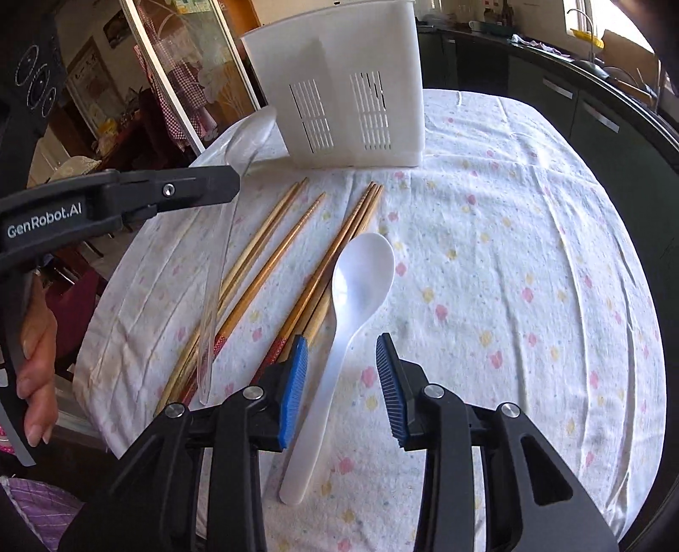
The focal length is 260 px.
Prompt: Estimate the distance that separates pixel 329,269 and pixel 494,318. (Unit: mm)
Response: 108

Prompt: Estimate the distance that separates pixel 245,67 and pixel 490,192. (Unit: mm)
Response: 1856

Prompt: Estimate the distance that separates pixel 446,271 and pixel 156,320. (Unit: mm)
Response: 235

Prompt: i need the depth for pixel 494,318
(Unit: mm)
Response: 132

Prompt: Would you say pixel 441,271 sits under 110 mm away from the camera? True or false?
Response: false

Prompt: With pixel 446,271 as zero, what's the depth of pixel 490,192, in mm?
Response: 28

